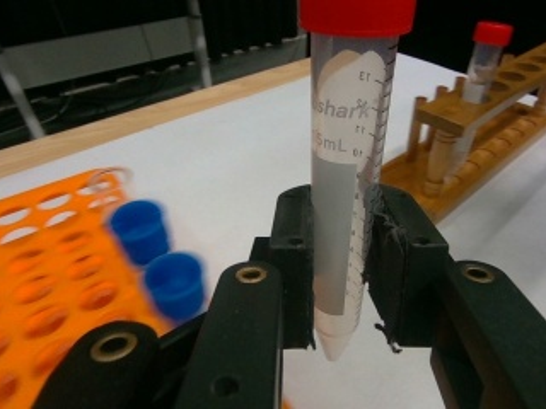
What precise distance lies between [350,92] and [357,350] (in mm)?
173

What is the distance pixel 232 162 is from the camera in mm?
348

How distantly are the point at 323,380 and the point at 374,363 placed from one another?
0.096ft

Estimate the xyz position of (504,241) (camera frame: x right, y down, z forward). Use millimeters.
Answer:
(169, 27, 256)

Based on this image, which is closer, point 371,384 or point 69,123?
point 371,384

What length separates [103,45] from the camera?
153.1cm

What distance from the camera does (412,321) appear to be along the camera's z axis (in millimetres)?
75

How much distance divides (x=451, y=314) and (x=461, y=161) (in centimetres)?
24.6

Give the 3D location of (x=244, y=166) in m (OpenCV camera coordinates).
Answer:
(-0.025, -0.035, 0.343)

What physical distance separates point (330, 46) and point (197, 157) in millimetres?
307

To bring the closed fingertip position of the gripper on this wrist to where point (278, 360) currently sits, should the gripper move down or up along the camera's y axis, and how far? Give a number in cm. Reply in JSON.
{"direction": "down", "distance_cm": 1.6}

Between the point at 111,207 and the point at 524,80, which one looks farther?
the point at 524,80

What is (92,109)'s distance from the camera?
1.816 meters

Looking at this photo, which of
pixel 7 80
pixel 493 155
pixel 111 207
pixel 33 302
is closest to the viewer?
pixel 33 302

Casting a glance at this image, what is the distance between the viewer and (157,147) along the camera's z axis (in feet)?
1.220

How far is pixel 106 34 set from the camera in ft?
4.983

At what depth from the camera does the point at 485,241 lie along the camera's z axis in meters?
0.257

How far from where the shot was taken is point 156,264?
10.3 centimetres

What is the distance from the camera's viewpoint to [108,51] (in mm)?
1555

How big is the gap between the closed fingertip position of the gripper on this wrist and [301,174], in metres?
0.221

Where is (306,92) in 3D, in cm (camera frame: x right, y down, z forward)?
(4.3, -14.1, 46.4)

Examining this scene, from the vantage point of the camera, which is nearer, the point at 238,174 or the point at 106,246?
the point at 106,246

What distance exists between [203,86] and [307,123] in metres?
1.522

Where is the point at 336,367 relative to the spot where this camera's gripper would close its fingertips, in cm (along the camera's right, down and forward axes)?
(1.3, 8.0, 8.2)

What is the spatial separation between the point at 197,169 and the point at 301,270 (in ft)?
0.915

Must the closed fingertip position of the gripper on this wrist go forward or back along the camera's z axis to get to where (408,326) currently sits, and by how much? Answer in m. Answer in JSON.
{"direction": "back", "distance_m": 0.035}

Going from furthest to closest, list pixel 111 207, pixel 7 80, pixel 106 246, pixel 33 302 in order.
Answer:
pixel 7 80
pixel 111 207
pixel 106 246
pixel 33 302
